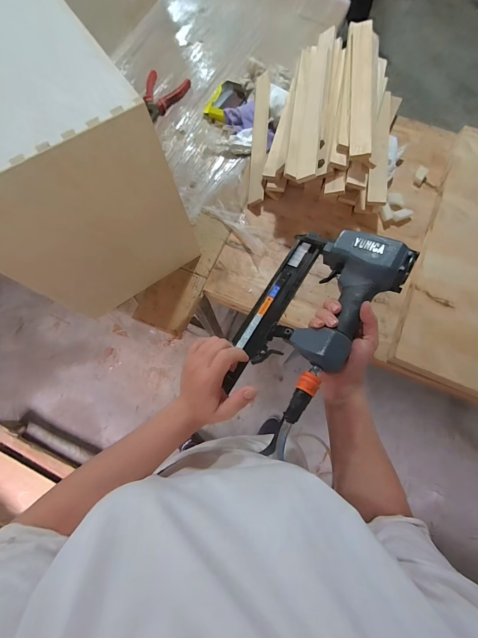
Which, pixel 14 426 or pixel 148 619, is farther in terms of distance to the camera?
pixel 14 426

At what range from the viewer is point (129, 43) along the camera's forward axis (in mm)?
864

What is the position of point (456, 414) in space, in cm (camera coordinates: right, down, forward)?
(101.3, 44.8, 120.3)

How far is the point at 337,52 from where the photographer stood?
640mm

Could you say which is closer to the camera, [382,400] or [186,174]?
[186,174]

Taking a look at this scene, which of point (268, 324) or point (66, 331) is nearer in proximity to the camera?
point (268, 324)

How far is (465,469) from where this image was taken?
116.6cm

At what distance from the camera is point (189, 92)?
804mm

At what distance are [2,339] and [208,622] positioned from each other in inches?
66.96

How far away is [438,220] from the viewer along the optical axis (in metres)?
0.597

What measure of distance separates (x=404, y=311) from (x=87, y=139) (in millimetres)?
598

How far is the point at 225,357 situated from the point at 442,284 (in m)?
0.523

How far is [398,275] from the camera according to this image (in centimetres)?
34.4

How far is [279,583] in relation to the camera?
7.26 inches

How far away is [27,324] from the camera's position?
1455mm

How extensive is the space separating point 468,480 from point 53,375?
197.3cm

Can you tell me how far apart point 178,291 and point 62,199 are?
0.287 meters

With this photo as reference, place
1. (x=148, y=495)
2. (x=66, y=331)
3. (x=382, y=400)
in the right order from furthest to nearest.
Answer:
(x=66, y=331) → (x=382, y=400) → (x=148, y=495)

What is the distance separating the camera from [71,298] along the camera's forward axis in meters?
0.503

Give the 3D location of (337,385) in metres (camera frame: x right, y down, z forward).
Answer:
(0.131, 0.088, 0.354)

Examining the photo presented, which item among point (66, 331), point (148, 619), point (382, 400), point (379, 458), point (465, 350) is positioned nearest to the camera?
point (148, 619)

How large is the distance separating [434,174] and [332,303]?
0.604 m

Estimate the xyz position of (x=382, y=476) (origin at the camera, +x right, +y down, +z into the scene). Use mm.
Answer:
(183, 200, 334)
